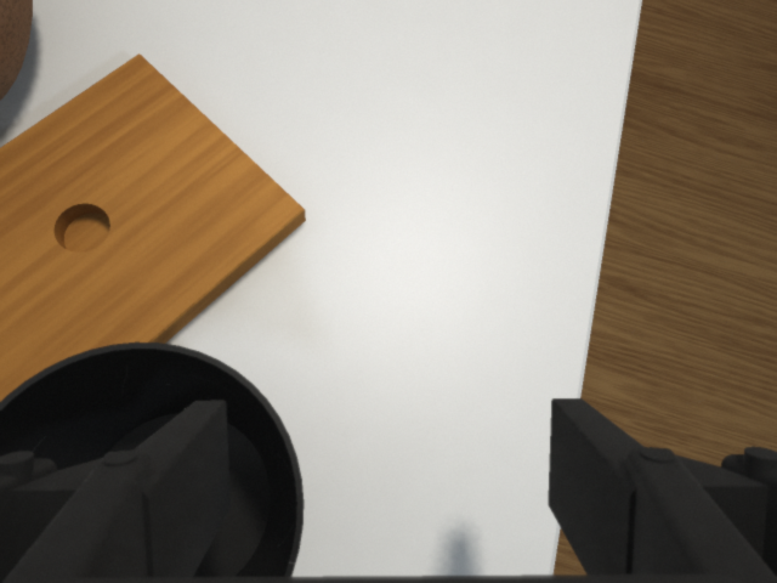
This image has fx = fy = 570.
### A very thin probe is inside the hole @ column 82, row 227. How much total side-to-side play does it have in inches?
0.6 inches

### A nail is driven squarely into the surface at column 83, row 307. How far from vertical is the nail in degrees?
0°

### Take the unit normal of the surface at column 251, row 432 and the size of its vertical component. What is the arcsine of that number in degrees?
18°

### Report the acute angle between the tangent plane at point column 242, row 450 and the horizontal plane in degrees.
0°

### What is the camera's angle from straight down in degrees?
18°

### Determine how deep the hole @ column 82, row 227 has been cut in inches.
0.3 inches

